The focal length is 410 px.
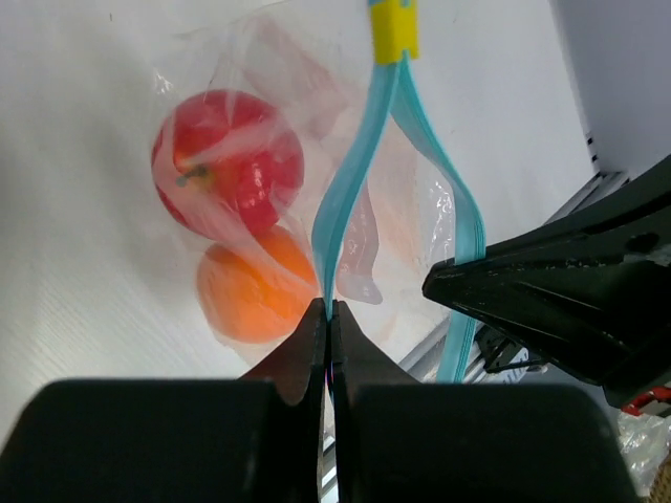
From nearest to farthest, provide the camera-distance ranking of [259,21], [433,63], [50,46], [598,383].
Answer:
1. [598,383]
2. [50,46]
3. [259,21]
4. [433,63]

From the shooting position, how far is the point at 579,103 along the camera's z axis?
0.58 m

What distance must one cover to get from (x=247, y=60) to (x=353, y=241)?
190 millimetres

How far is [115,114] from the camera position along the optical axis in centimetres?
29.9

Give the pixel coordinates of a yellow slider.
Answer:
(393, 29)

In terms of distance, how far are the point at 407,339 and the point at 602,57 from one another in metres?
0.51

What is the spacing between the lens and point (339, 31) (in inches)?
14.92

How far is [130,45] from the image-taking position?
0.979ft

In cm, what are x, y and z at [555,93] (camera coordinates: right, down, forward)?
(29.5, -21.8, 54.7)

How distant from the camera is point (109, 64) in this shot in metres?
0.29

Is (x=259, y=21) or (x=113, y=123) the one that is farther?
(x=259, y=21)

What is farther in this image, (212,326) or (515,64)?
(515,64)

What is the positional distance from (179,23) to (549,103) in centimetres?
46.8

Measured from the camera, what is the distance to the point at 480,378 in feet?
1.74

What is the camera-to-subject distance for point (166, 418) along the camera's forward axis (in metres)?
0.03

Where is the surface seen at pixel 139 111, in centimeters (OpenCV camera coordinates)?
(-14.9, -10.9, 30.7)

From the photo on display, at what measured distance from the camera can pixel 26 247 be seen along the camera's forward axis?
0.28m

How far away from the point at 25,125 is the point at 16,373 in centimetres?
17.4
